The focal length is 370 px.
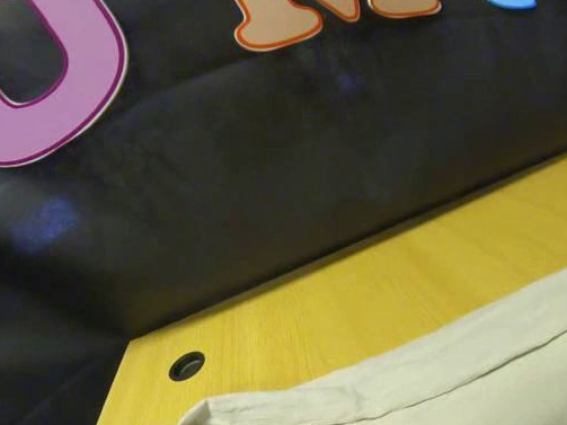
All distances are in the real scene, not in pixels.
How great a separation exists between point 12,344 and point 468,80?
0.821 m

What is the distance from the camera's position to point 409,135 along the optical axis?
46.8 centimetres

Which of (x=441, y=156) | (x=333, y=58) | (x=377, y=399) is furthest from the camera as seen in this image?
(x=441, y=156)

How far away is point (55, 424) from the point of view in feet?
1.400

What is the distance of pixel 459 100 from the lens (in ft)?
1.512

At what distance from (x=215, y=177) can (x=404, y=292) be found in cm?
26.9

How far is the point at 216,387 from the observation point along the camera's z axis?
34.3 cm

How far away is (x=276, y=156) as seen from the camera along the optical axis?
44.1 centimetres

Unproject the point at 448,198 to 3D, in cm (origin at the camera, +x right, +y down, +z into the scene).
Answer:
(25.5, -3.5, 52.4)

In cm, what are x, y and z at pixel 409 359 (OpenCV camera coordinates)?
(10.9, 13.2, 26.4)

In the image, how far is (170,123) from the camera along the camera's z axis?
1.301ft

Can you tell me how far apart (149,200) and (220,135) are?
0.410ft

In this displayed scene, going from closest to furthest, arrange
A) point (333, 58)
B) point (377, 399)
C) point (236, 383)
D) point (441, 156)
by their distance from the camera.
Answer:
point (377, 399) → point (236, 383) → point (333, 58) → point (441, 156)

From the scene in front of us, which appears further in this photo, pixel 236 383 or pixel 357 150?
pixel 357 150

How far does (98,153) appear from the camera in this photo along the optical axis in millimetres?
389

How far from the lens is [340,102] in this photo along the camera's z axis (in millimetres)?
431

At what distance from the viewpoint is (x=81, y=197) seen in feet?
1.321

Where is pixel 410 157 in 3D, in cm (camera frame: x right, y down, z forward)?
(17.6, -9.4, 47.9)

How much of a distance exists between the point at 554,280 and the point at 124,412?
521 mm

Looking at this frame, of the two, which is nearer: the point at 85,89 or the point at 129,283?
the point at 85,89

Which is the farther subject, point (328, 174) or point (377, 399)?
point (328, 174)

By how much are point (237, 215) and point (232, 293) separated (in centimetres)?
14.2

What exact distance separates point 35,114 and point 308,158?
1.120 feet
